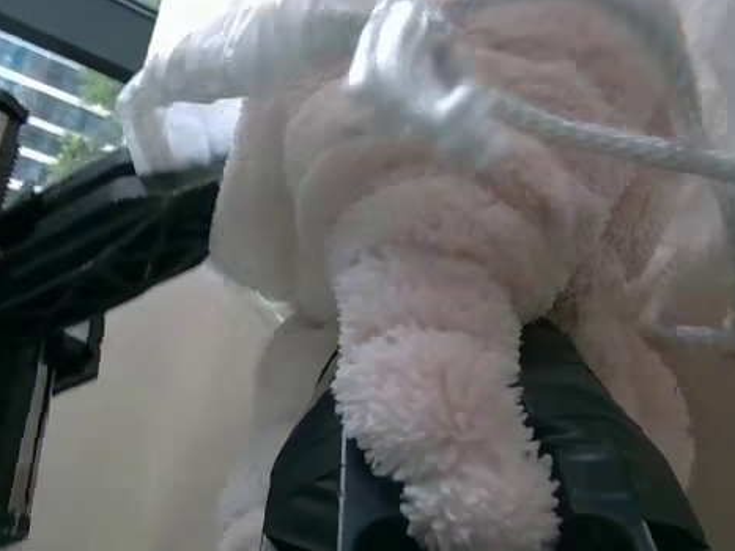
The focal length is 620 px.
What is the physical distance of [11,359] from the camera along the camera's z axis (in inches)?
5.79

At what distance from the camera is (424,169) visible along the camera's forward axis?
7.0cm

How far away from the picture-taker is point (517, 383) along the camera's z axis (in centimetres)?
6.2

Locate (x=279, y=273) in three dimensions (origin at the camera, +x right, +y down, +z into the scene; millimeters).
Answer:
(-15, 0, 104)

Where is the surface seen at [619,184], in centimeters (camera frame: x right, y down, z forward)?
(3.1, -1.1, 7.5)

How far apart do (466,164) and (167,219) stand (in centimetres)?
8.2

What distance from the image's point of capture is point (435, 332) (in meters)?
0.060

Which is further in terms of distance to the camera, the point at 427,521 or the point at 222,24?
the point at 222,24

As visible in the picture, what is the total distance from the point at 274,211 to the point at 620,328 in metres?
0.051

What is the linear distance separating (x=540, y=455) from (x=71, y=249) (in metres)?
0.114

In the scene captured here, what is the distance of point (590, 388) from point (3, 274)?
0.129 m

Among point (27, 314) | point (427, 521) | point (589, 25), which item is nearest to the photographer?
point (427, 521)

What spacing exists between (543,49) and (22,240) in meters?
0.124

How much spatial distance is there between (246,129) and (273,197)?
0.46 inches

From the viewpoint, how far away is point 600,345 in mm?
78

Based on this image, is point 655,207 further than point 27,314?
No

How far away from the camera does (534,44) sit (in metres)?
0.077

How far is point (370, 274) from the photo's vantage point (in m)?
0.065

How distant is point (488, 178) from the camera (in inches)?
2.70

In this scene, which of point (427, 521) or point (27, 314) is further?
point (27, 314)

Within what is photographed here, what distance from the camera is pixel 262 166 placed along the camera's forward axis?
92 millimetres

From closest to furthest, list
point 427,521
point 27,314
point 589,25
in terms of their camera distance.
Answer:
point 427,521, point 589,25, point 27,314

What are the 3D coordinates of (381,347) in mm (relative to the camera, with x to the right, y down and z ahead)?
(1, 7, 61)
